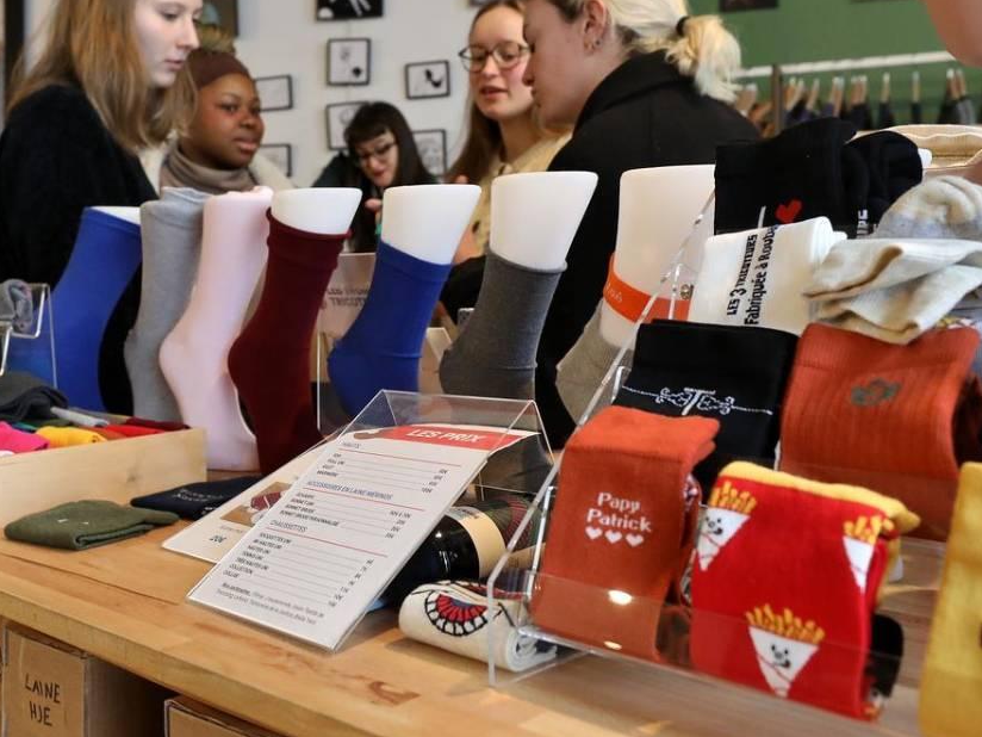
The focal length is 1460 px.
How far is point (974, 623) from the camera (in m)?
0.67
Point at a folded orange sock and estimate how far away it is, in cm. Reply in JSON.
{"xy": [620, 528], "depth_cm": 80.9}
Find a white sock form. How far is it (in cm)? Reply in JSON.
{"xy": [217, 326], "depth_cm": 143.5}
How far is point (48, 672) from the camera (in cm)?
118.5
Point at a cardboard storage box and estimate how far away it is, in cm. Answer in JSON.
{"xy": [19, 480], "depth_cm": 123.2}
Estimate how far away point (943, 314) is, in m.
0.78
